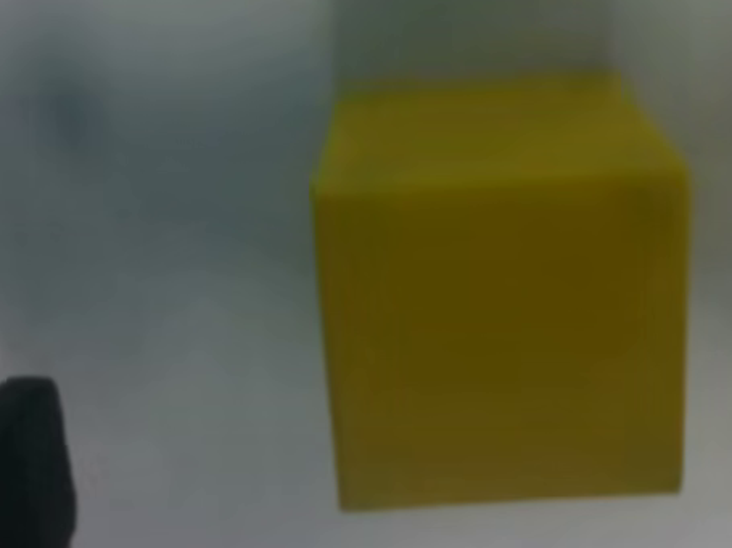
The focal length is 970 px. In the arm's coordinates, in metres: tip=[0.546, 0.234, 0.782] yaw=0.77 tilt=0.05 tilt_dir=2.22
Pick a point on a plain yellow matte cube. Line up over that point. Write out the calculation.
Plain yellow matte cube: pixel (499, 291)
Spot straight below the gripper: (453, 405)
Offset right in the image ≈ 0.005 m
Offset up in the image ≈ 0.021 m
Image right, in the arm's axes = (cos(yaw), sin(yaw)) = (cos(0.77), sin(0.77)) = (0.718, 0.696)
Image up, in the arm's axes = (-sin(yaw), cos(yaw)) = (-0.696, 0.718)
Move = offset right · image right + offset up · image up = 0.005 · (0.718, 0.696) + 0.021 · (-0.696, 0.718) = (-0.011, 0.019) m
Target = tip + move = (0.546, 0.234) + (-0.011, 0.019) = (0.535, 0.253) m
Length of the move = √((-0.011)² + 0.019²) = 0.022 m
Lined up already (within 0.02 m)? 0.022 ≥ 0.02, so no
